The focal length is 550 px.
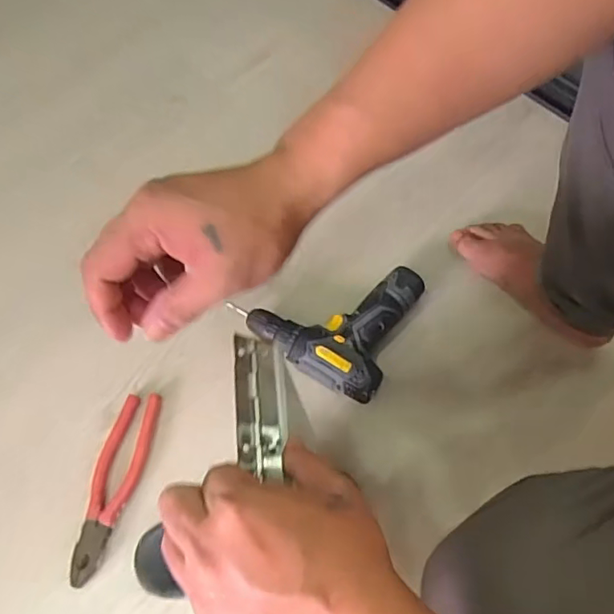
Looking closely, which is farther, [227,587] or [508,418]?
[508,418]

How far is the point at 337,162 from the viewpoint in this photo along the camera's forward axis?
0.314 m

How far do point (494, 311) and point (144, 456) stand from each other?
0.499 metres

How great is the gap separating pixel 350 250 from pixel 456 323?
212 mm

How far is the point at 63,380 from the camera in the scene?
2.450 ft

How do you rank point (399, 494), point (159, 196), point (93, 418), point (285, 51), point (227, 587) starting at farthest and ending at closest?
point (285, 51) > point (93, 418) > point (399, 494) > point (159, 196) > point (227, 587)

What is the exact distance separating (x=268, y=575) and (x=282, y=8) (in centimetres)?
112.0

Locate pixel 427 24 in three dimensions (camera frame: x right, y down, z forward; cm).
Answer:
(6.3, -14.7, 29.1)

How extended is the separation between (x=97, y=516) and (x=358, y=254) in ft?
1.673

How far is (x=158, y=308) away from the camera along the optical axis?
0.321 meters

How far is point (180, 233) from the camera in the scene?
300 millimetres

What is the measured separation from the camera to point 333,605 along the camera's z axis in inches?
9.44

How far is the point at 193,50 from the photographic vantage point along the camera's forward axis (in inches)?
44.09

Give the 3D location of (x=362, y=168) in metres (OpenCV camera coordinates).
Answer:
(0.032, -0.080, 0.319)

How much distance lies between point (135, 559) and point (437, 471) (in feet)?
1.198

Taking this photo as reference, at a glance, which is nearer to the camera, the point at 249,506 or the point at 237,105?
the point at 249,506

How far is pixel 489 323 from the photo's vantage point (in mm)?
742

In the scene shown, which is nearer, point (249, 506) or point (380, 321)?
point (249, 506)

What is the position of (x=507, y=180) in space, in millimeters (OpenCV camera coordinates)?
(295, -186, 803)

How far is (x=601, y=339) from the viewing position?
681 millimetres

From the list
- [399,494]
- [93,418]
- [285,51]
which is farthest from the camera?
[285,51]

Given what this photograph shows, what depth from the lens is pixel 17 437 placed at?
719 mm

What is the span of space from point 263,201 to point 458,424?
1.611 ft
